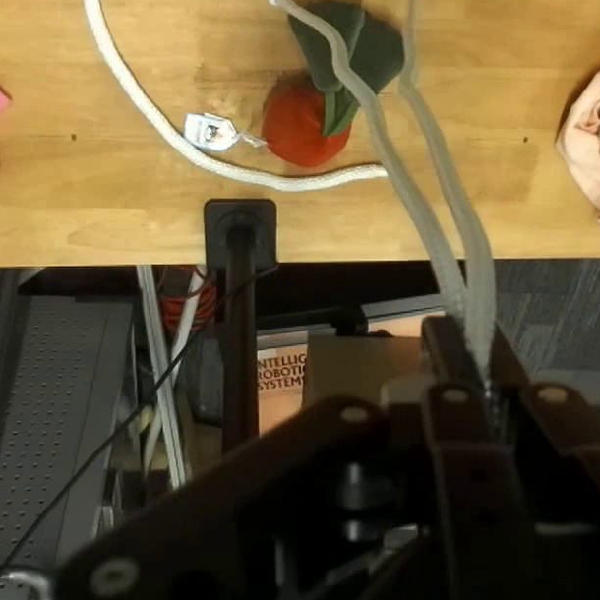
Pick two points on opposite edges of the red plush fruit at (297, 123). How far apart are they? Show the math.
Real size ≈ 7.8 cm
Edge pixels: (272, 95), (328, 159)
Apparent size = √((328 − 272)² + (159 − 95)²) = 85 px
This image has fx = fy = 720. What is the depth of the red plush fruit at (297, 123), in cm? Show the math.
Distance = focal length × real size / apparent size = 720 × 7.8 / 85 = 66.1 cm
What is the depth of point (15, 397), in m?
1.48
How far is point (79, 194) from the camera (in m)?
0.74
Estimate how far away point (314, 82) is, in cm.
63.3
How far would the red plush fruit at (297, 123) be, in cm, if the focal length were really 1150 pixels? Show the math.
Distance = focal length × real size / apparent size = 1150 × 7.8 / 85 = 105.5 cm
